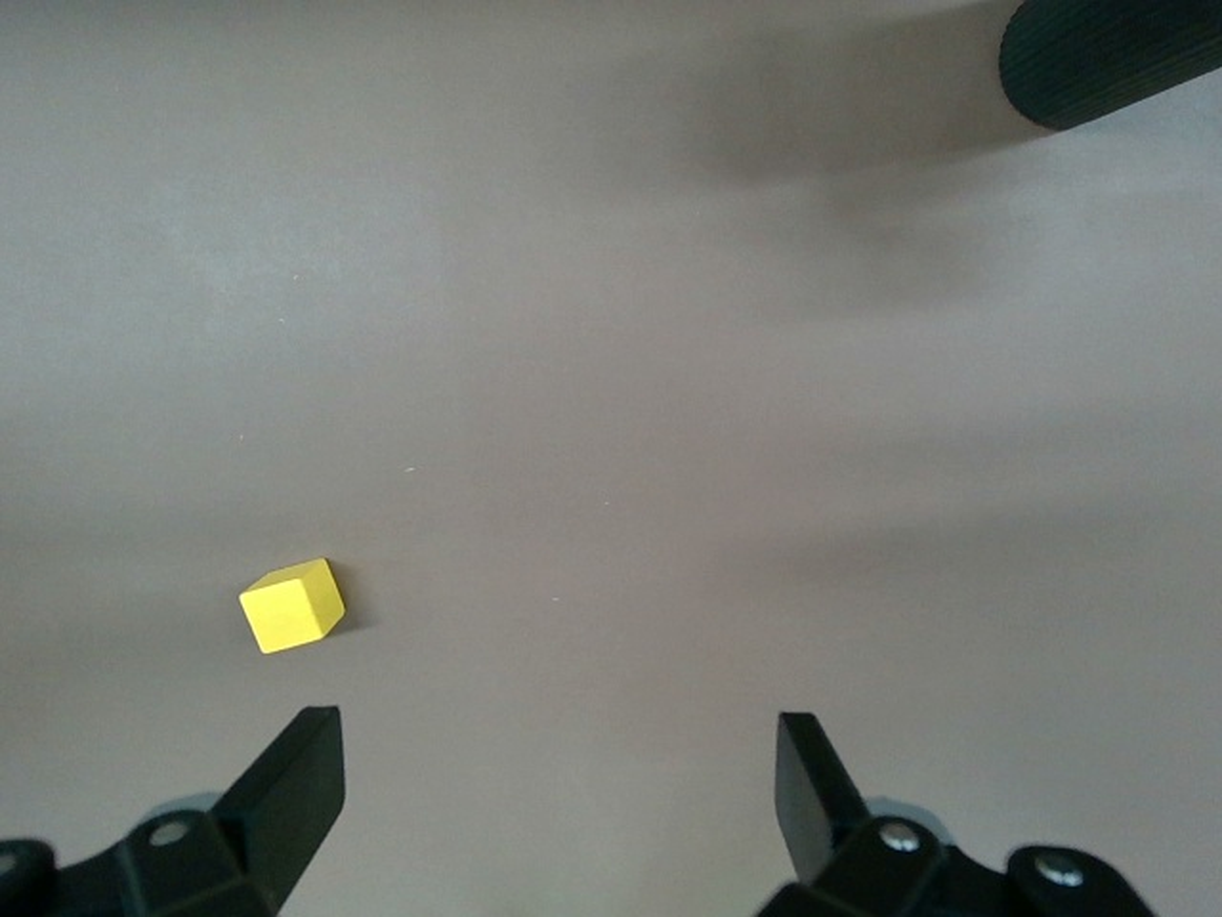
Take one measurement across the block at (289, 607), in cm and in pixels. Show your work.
Physical size ≈ 6.7 cm
Edges: (249, 623), (338, 589)
Size in pixels = √((338 − 249)² + (623 − 589)²) = 95 px
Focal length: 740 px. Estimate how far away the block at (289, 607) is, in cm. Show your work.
Depth = focal length × physical size ÷ size in pixels = 740 × 6.7 ÷ 95 = 52.2 cm
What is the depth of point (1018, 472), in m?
0.561
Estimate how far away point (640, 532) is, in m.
0.572
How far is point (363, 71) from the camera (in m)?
0.509
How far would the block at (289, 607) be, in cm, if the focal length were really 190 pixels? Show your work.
Depth = focal length × physical size ÷ size in pixels = 190 × 6.7 ÷ 95 = 13.4 cm
